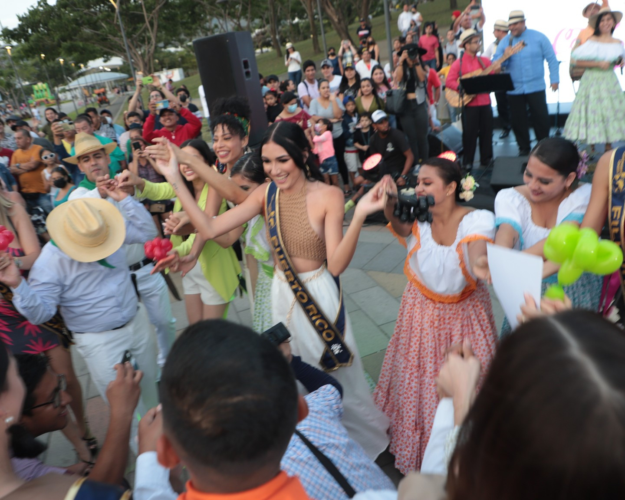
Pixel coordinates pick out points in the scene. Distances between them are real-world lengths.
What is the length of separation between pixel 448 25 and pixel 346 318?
832 inches

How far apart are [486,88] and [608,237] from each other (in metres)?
4.32

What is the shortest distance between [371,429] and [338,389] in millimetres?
1080

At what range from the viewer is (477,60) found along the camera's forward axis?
691cm

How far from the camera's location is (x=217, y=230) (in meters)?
2.70

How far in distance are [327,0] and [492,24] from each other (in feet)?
52.5

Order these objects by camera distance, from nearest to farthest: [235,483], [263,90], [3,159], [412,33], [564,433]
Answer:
1. [564,433]
2. [235,483]
3. [3,159]
4. [263,90]
5. [412,33]

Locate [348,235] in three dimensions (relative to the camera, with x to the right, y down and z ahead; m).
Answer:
(0.17, -0.07, 2.25)

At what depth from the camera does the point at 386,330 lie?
155 inches

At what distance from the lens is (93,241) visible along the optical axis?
243 centimetres

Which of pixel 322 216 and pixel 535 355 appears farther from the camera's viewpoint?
pixel 322 216

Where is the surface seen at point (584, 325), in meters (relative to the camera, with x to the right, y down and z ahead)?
(0.41, 0.11, 0.72)

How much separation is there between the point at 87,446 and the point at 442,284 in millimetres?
2318

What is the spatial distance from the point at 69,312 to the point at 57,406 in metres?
0.67

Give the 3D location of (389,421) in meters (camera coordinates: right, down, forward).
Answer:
(0.45, 1.00, 2.78)

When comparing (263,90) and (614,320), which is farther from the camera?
(263,90)

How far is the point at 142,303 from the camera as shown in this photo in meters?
3.26

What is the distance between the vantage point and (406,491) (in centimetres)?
91

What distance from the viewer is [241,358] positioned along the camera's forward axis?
3.20ft

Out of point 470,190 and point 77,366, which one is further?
point 77,366

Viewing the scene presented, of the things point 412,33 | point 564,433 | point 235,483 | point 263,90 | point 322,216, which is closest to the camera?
point 564,433

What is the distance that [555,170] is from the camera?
88.6 inches

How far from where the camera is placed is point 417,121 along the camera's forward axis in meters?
6.89
